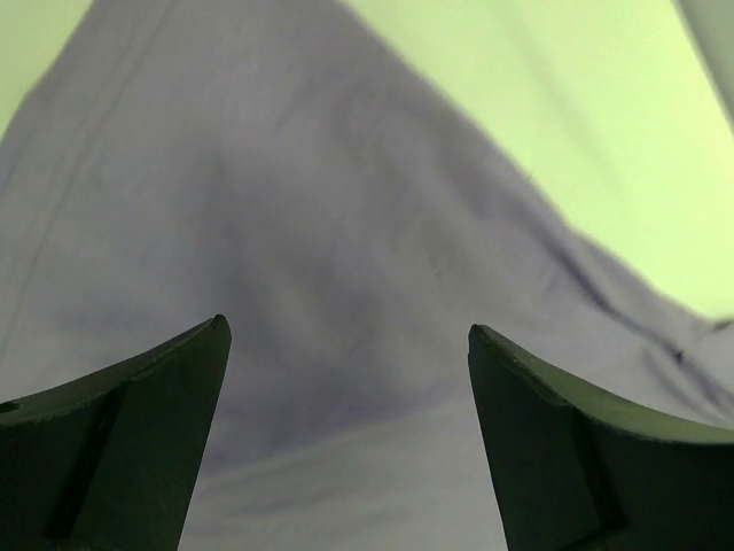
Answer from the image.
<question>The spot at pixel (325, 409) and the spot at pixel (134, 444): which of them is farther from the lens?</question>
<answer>spot at pixel (325, 409)</answer>
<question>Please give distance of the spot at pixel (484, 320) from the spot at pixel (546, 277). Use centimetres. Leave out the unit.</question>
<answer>5</answer>
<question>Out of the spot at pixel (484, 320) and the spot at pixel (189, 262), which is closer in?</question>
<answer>spot at pixel (189, 262)</answer>
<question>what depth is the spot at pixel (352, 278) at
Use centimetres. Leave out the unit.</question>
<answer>25</answer>
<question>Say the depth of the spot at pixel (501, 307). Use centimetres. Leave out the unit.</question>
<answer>28</answer>
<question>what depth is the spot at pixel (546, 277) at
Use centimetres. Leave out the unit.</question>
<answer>29</answer>
